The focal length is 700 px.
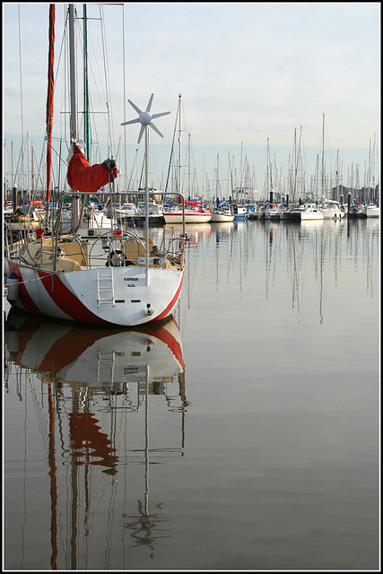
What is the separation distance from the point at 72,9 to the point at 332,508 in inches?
659

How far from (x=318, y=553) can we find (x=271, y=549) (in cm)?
34

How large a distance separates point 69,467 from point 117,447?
0.67 m

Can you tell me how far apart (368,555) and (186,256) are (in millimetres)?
26828

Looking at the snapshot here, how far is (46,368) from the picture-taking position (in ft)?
35.0

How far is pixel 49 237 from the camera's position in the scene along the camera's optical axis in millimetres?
17562

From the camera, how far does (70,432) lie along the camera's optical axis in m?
7.64

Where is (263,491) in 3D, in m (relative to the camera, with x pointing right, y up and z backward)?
(0.62, -1.76, -6.09)

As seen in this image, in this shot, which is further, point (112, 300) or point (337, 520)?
point (112, 300)

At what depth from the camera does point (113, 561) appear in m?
5.07

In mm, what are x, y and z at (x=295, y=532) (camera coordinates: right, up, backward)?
(794, -1873, -5375)

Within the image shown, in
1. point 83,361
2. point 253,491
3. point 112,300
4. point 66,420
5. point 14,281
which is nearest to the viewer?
point 253,491

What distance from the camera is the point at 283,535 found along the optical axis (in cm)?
531

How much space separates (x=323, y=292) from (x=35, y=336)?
329 inches

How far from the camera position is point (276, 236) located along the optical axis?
52500 mm

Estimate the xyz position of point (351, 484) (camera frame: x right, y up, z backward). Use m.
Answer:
(1.41, -1.75, -6.24)

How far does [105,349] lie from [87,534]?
660cm

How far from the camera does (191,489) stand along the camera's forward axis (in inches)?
242

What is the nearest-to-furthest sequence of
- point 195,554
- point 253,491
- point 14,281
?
point 195,554, point 253,491, point 14,281

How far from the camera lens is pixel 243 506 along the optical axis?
19.0ft

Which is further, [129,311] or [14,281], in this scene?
[14,281]

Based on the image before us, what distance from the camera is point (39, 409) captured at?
336 inches

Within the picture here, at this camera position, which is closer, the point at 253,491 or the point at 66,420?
the point at 253,491
